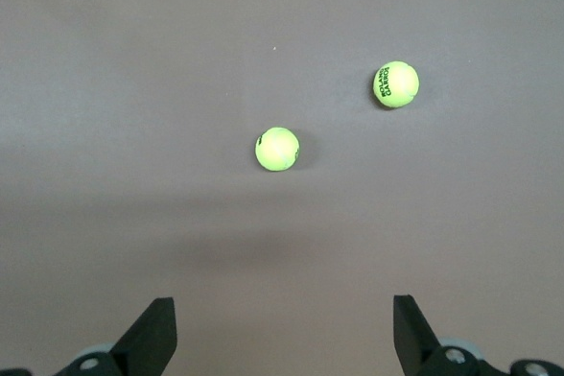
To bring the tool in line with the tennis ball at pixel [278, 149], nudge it left.
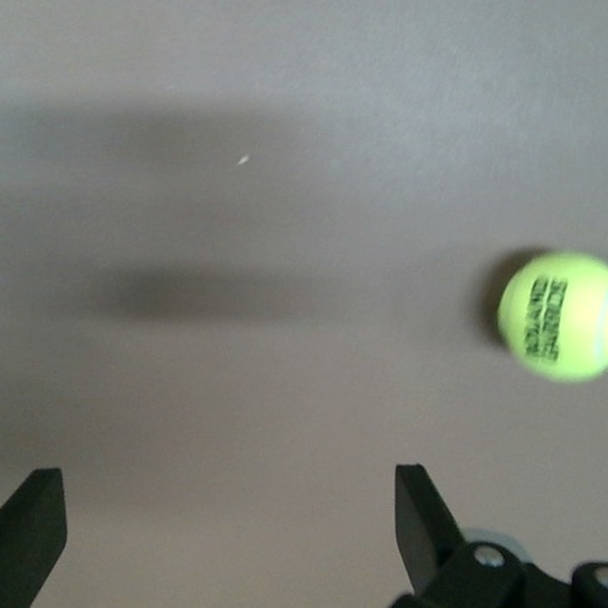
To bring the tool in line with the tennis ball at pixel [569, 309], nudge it right.
